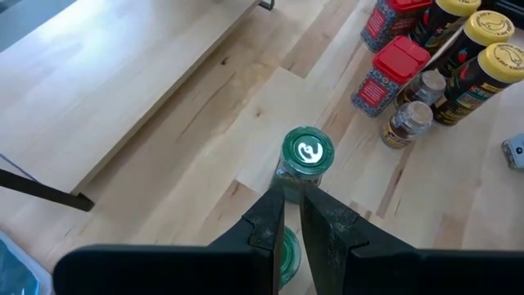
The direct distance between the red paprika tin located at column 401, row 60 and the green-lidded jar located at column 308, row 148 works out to 18.2 cm.
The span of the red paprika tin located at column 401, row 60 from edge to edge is 4.4 cm.
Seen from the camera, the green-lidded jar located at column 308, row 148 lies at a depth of 22.2 cm.
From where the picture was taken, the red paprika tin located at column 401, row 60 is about 30.7 cm away.
